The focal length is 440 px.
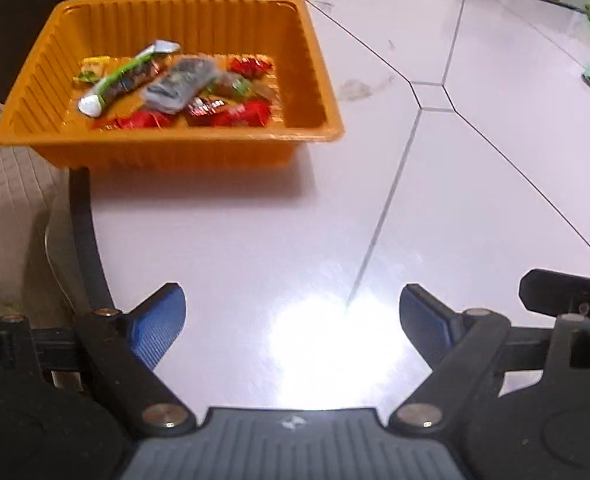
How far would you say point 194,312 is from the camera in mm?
302

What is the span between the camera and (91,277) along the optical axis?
0.301 m

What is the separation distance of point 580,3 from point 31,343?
1705 mm

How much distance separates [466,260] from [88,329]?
329 mm

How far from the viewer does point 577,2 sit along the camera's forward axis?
43.86 inches

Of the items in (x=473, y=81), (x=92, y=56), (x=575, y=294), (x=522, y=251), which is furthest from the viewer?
(x=473, y=81)

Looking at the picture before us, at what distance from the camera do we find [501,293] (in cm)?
34.3

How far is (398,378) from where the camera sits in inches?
11.70

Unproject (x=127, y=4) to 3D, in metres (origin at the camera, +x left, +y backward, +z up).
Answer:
(0.176, -0.379, 0.239)

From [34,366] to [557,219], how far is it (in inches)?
18.03

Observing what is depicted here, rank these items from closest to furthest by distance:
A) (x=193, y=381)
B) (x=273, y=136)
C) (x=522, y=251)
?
(x=193, y=381) < (x=273, y=136) < (x=522, y=251)

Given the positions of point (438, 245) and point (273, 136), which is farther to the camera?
point (438, 245)

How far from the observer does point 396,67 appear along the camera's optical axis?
0.478 metres

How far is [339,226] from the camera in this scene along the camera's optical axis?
0.356m

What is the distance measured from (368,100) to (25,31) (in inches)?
73.89

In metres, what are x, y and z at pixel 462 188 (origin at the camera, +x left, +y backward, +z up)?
(-0.161, -0.395, 0.046)

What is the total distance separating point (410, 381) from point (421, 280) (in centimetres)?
8.4

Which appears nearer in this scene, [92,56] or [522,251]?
[522,251]

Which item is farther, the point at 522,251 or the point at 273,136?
the point at 522,251

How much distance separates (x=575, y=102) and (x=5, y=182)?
979mm

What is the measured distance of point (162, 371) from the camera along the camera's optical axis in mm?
277

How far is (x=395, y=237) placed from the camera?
0.357m

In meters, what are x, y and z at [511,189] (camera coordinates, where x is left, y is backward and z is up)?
(-0.223, -0.406, 0.047)
